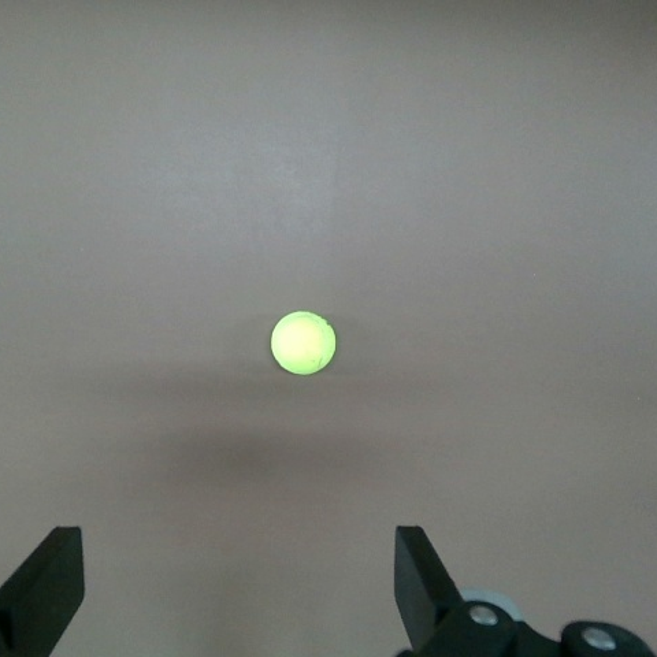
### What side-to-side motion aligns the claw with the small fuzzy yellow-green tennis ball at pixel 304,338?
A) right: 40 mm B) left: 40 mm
A

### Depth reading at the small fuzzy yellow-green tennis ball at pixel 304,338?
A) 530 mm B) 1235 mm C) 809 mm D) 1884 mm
A

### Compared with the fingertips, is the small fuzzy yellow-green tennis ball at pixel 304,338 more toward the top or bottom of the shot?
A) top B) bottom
A

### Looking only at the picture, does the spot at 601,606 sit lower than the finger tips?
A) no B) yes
B

